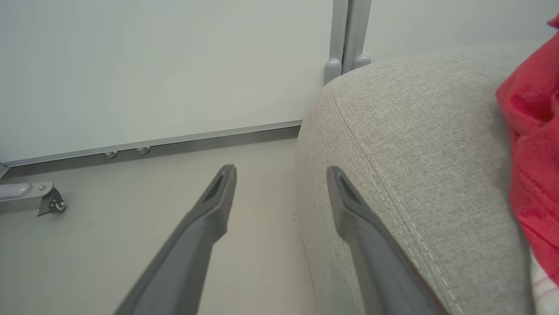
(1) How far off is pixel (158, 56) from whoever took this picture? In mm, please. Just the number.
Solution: 440
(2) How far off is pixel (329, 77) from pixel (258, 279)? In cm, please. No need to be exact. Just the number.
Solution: 44
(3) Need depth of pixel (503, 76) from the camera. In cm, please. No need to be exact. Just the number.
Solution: 18
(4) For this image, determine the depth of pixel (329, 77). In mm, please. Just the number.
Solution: 516
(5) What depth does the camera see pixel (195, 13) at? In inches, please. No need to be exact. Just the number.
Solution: 16
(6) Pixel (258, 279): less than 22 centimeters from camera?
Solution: Nope
